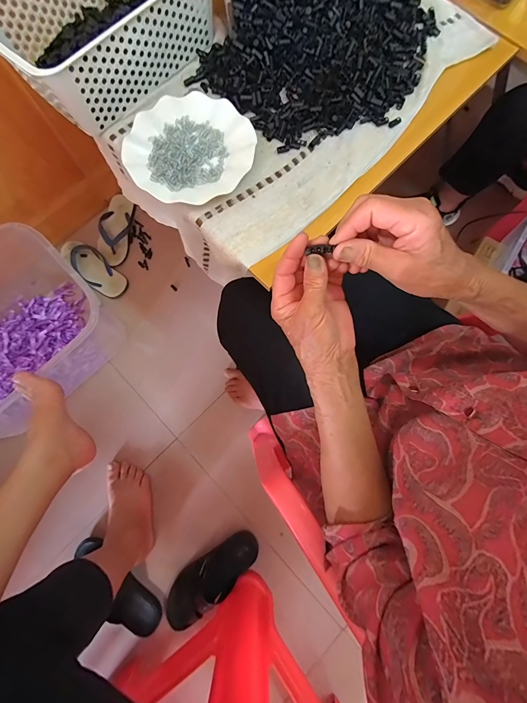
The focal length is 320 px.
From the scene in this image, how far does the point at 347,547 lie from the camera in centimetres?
33.8

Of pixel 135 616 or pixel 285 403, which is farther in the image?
pixel 135 616

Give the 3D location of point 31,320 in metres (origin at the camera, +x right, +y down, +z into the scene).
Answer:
(-0.644, -0.093, 0.874)

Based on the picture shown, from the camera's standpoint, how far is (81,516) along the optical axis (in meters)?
0.857

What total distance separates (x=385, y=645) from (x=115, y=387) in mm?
771

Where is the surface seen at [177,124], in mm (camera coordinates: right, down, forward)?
(-131, -346, 455)

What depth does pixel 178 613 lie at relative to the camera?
777mm

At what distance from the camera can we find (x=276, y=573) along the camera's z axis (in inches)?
37.32

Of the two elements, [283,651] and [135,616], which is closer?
[283,651]

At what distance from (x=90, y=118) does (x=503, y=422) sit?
0.627m

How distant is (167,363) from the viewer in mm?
907

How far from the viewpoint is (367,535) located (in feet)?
1.097

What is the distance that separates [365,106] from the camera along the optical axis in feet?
1.514

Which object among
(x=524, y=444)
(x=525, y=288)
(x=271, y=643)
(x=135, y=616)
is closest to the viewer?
(x=524, y=444)

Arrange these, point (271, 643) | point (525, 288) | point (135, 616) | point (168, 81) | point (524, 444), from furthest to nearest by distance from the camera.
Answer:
point (135, 616), point (271, 643), point (168, 81), point (525, 288), point (524, 444)

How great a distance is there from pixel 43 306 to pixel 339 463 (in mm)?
919

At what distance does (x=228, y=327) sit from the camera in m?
0.545

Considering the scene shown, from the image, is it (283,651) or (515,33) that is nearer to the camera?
(515,33)

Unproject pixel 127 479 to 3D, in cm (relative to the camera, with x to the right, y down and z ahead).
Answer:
(-34.3, 31.5, 83.1)

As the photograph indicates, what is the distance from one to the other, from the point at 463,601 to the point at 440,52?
720 millimetres

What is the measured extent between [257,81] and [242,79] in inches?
0.95

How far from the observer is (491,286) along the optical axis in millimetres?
290

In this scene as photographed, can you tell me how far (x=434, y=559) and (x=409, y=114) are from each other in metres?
0.569
